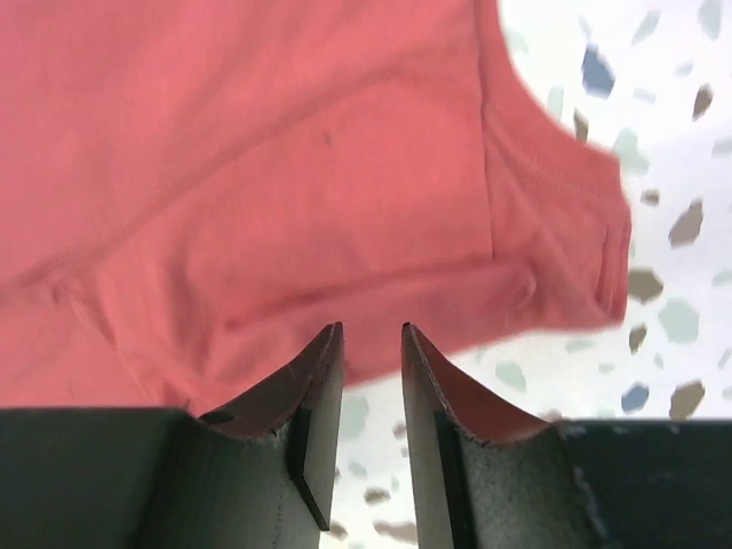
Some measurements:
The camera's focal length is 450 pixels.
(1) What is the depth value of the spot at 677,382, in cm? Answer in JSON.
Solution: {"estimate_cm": 22.1}
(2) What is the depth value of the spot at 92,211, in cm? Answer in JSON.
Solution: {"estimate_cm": 21.2}
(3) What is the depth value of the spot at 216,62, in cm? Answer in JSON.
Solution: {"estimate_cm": 19.9}
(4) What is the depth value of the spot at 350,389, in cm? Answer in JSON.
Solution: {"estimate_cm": 22.5}
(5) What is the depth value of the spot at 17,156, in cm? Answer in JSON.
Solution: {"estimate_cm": 20.8}
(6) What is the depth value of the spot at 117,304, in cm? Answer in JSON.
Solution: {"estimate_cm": 22.0}
